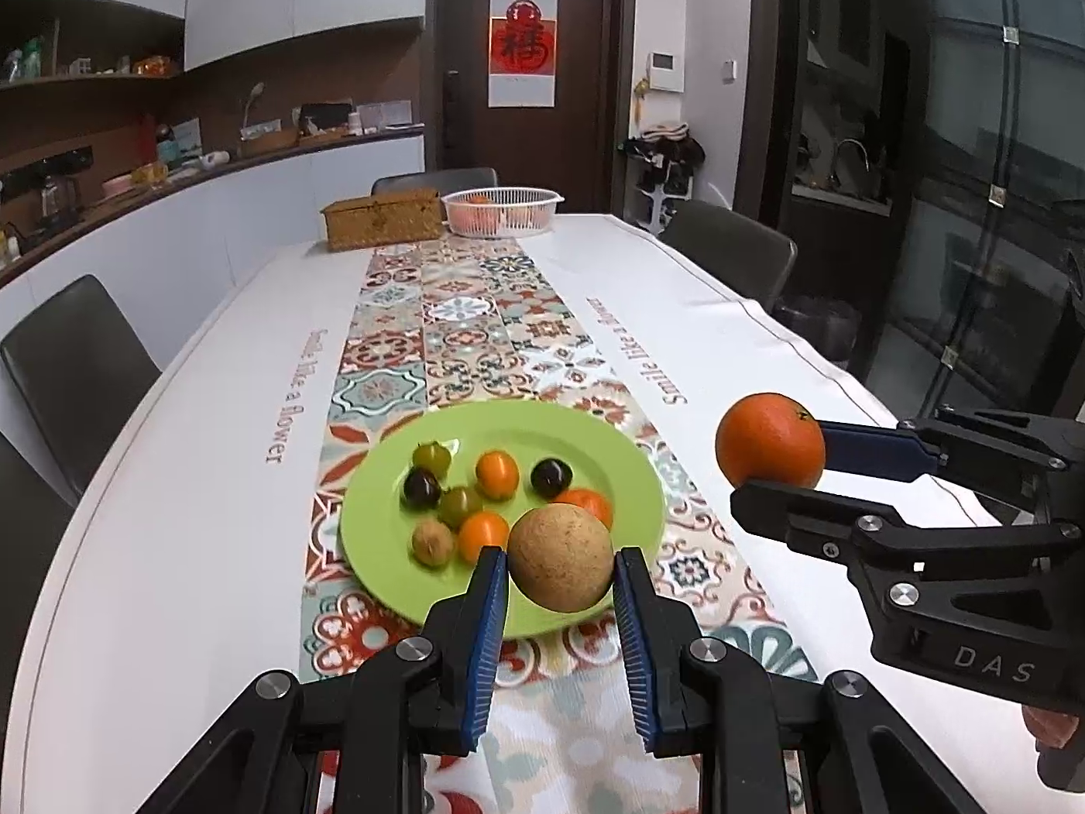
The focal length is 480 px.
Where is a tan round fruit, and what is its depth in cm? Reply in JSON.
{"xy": [558, 547], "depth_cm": 11.1}
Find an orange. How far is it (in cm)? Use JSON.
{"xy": [769, 435], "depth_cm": 13.9}
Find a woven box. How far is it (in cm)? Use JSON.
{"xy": [386, 218], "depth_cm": 88.2}
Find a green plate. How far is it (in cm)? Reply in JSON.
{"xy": [528, 428], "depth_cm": 38.8}
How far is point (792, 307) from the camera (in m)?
2.02
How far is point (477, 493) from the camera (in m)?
0.31
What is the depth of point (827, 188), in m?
2.25
